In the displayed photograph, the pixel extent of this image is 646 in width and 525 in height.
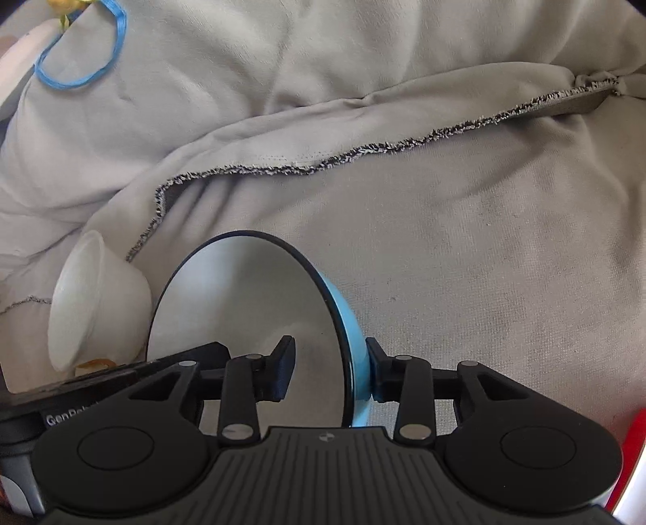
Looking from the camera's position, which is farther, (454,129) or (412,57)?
(412,57)

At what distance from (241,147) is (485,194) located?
0.711 ft

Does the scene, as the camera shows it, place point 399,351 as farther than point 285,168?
No

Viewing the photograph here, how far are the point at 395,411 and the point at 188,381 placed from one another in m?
0.12

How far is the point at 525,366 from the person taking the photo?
5.53 inches

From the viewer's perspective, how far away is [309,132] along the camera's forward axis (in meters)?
0.26

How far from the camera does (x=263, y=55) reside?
225mm

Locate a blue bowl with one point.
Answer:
(351, 334)

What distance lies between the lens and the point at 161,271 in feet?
0.90

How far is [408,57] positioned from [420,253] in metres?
0.21

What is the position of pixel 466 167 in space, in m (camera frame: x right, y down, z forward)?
(0.107, -0.080, 0.203)

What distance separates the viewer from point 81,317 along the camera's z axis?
0.20 m

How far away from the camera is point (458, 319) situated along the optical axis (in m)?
0.17

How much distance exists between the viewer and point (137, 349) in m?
0.24

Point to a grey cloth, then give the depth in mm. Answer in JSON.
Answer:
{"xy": [484, 250], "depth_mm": 175}

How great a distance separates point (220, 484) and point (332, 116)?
301mm

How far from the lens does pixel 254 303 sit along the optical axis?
0.533 ft

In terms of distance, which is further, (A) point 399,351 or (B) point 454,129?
(B) point 454,129

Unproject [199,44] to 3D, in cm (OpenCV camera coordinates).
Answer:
(-12.3, -21.8, 20.7)
